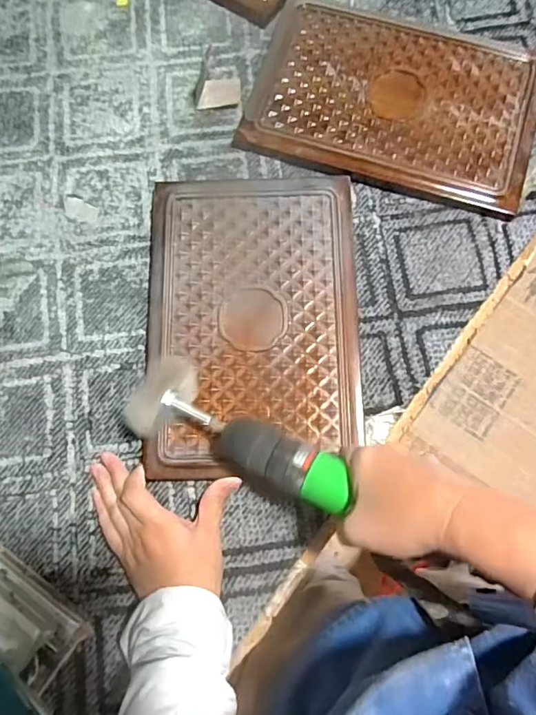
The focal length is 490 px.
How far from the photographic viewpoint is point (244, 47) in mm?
588

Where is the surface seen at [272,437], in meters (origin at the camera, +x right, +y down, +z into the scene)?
(0.004, 0.065, 0.406)

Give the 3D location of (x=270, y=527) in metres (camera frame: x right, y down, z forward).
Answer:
(0.002, 0.160, 0.465)

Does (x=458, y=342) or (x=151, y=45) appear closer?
(x=458, y=342)

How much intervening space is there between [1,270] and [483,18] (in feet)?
2.098

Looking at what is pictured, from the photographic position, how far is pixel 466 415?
1.290 metres

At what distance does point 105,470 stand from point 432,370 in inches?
13.13

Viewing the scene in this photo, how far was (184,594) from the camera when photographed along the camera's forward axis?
408 millimetres

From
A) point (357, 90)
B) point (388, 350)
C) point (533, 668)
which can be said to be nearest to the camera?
point (533, 668)

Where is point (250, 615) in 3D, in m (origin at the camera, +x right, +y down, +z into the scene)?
(-0.016, 0.233, 0.447)

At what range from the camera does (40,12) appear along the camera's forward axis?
1.982 ft

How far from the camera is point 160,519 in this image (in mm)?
425

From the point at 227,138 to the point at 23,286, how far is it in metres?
0.278

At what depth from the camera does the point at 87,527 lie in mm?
472

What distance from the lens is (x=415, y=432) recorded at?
1.270 metres

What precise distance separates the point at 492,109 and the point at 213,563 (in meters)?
0.555

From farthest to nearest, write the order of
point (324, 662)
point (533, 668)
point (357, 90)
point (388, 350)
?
point (357, 90), point (388, 350), point (324, 662), point (533, 668)

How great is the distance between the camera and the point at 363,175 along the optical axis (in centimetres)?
54.0

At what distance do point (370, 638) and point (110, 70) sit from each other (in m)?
0.647

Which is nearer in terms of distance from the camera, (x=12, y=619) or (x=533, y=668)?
(x=533, y=668)

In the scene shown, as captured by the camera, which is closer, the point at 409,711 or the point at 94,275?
the point at 409,711

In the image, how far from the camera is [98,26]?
0.599 m

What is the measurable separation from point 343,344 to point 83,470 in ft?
0.929
